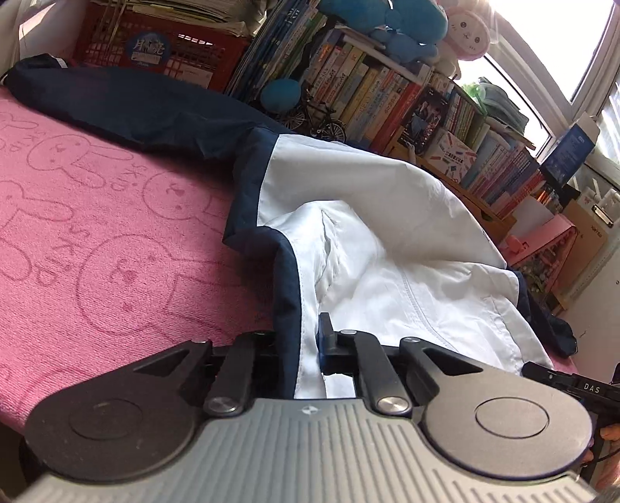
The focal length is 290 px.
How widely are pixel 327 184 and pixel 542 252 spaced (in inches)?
27.03

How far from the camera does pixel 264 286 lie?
0.194 metres

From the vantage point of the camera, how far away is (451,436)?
0.046 meters

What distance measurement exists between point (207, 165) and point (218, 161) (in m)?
0.033

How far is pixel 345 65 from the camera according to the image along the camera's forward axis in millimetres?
495

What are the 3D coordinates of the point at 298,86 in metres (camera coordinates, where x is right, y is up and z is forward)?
(-0.020, 0.305, 0.479)

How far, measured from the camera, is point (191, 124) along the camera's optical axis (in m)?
0.244

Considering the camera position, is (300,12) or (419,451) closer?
(419,451)

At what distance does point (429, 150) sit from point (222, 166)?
0.513 m

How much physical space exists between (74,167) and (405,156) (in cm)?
59.5

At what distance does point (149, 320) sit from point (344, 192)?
0.185 meters

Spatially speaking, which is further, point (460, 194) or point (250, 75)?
point (460, 194)

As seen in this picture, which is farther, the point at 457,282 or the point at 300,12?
the point at 300,12

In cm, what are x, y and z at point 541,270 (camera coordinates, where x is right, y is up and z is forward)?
(62.3, -5.3, 59.3)

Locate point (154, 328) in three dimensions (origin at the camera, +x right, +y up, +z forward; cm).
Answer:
(-7.9, -4.0, 13.0)

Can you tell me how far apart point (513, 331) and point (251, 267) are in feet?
0.987

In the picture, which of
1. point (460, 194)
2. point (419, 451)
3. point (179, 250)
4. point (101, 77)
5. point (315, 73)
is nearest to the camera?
point (419, 451)

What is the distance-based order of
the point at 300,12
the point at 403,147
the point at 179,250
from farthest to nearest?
the point at 403,147 > the point at 300,12 > the point at 179,250

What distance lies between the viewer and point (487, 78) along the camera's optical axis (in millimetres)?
631

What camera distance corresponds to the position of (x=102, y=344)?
0.349ft

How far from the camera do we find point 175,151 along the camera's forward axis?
24.5cm

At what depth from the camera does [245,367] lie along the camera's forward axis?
0.245 feet

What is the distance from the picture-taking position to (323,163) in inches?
9.44
